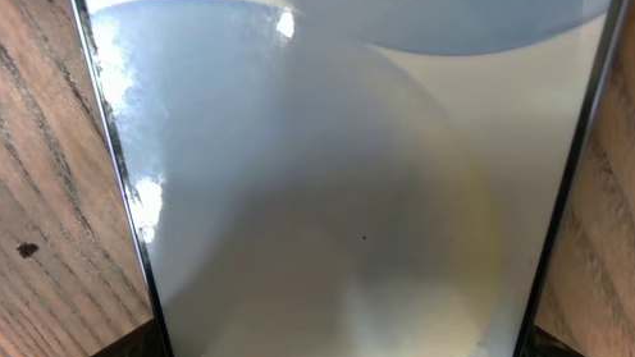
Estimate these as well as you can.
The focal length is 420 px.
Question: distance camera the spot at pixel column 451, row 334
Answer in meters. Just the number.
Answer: 0.079

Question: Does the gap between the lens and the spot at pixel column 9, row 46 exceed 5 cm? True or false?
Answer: True

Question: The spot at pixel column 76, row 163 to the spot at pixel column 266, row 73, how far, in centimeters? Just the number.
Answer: 4.3

